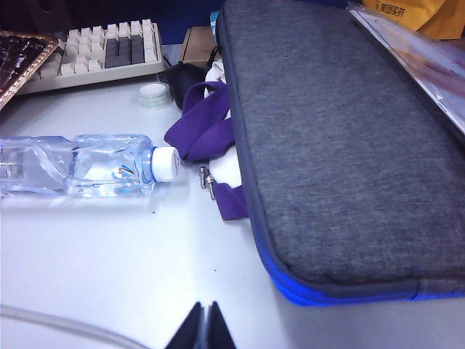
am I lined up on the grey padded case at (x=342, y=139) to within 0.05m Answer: no
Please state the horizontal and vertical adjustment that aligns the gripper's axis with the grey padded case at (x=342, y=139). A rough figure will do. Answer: 9cm right; 3cm down.
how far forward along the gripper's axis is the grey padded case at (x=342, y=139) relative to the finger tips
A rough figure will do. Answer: 17cm forward.
